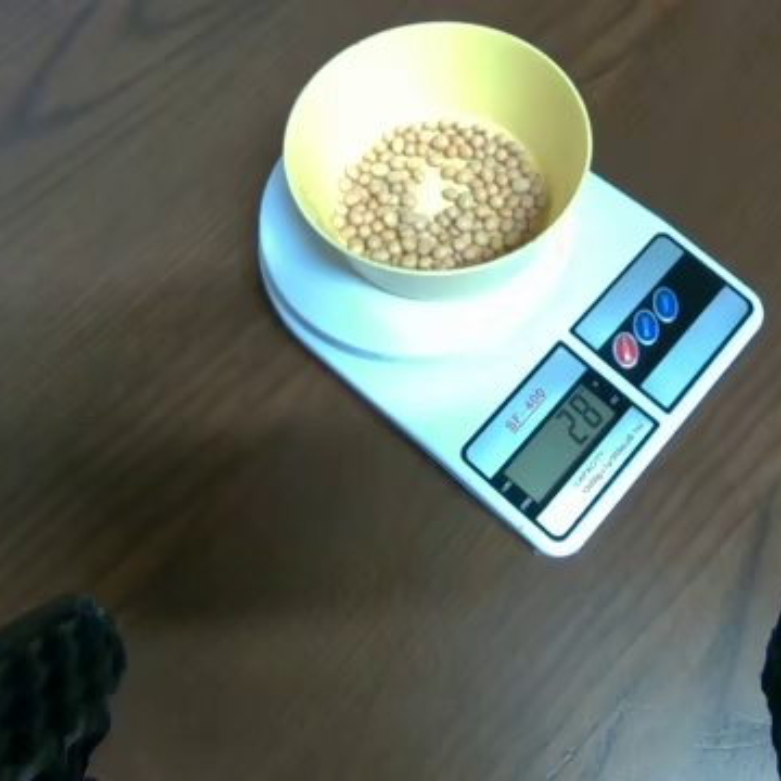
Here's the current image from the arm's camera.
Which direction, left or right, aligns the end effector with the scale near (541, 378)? Horizontally, the scale is offset from the gripper to the right.
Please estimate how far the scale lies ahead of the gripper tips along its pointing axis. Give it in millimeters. The along-axis distance from the fingertips to the scale works out to 201 mm.
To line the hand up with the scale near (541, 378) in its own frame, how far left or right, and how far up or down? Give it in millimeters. To line the gripper up with the scale near (541, 378) in its own frame, it should move 40 mm to the right and 55 mm down.
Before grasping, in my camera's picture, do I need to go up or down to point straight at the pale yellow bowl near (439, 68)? In the camera picture, the vertical way to aim at the pale yellow bowl is up.
